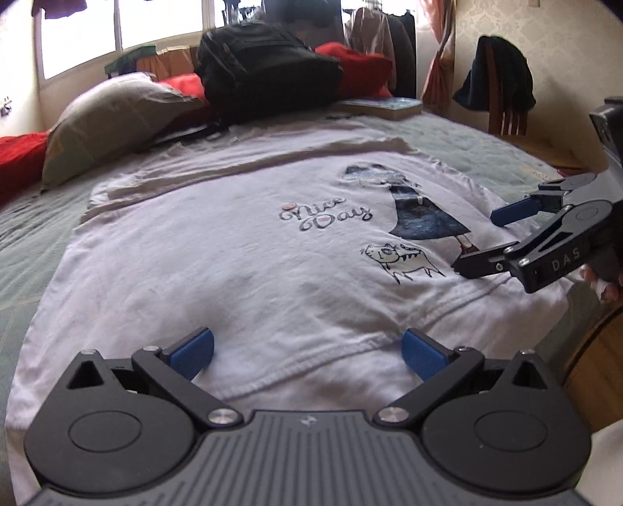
(1) What's the distance from my viewpoint to the spot at pixel (293, 88)?
Solution: About 0.605 m.
(2) Need depth of the spot at pixel (125, 348) from the camera.
Solution: About 0.135 m.
(3) As seen in the photo, which lies farther from the camera: the spot at pixel (362, 302) or the spot at pixel (356, 199)?
Solution: The spot at pixel (356, 199).
(4) Work out how far the spot at pixel (423, 27) is from the camera's viewpoint.
Solution: About 1.511 m.
